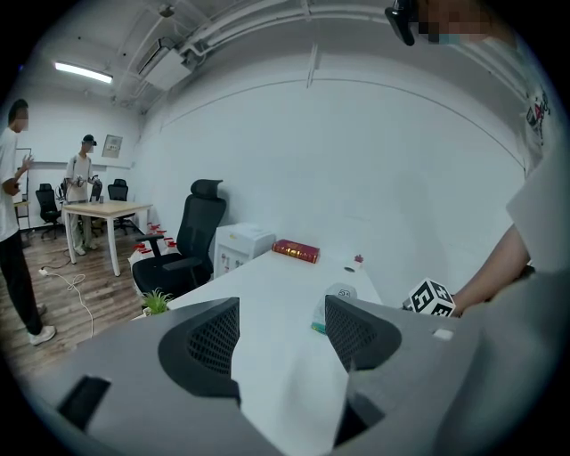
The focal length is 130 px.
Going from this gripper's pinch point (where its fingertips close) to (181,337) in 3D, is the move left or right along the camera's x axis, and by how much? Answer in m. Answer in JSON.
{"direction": "left", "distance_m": 0.049}

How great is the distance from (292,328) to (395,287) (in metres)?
0.88

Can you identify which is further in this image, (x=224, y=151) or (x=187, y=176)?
(x=187, y=176)

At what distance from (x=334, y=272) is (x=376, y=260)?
35.5cm

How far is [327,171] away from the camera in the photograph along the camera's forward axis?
83.9cm

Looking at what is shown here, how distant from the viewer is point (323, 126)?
81.3 centimetres

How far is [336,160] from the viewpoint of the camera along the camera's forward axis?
0.81 meters

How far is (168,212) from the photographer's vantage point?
1555 mm

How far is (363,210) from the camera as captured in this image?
0.78 m

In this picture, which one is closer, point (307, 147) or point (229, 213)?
point (307, 147)

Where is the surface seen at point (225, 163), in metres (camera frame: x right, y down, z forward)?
(-0.550, -0.614, 1.120)

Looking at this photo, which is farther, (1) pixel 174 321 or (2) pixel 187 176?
(2) pixel 187 176

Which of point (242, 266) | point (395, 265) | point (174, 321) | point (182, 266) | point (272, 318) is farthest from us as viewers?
point (395, 265)

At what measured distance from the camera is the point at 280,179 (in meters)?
0.95

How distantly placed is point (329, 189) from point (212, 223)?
34.57 inches

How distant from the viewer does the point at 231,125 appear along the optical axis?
3.527 ft

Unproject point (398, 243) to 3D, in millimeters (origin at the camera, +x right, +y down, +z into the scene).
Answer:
(735, 93, 719)

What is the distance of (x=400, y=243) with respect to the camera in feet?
2.35

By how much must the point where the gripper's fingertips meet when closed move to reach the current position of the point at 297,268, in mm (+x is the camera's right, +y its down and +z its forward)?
(56, 142, 543)

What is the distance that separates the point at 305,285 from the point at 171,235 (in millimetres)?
1989

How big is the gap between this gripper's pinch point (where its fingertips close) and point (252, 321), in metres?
0.26

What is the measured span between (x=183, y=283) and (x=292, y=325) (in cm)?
75.7

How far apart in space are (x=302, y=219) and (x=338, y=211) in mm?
251

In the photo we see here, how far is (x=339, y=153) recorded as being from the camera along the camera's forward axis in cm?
79.9

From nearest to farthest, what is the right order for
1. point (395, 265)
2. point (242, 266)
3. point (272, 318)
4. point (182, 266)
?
point (272, 318) < point (242, 266) < point (182, 266) < point (395, 265)

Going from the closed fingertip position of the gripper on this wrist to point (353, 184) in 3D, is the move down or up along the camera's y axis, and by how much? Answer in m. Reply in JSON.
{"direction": "up", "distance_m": 0.341}

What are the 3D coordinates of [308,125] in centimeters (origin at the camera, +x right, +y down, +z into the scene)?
(17.5, -77.5, 84.7)
